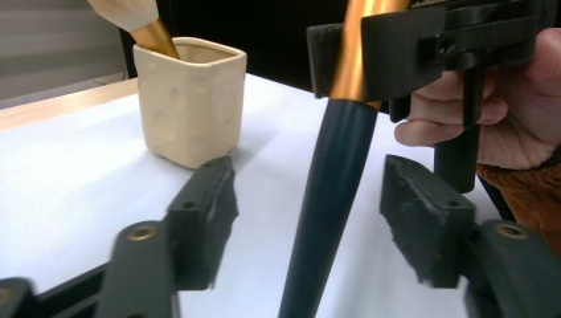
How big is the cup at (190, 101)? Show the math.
Real span ≈ 13.7 cm
Endpoints: (190, 37), (190, 167)
Span in the image = 167 - 37 = 130 px
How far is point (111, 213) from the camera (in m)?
0.227
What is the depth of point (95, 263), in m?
0.191
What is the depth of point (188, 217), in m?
0.072
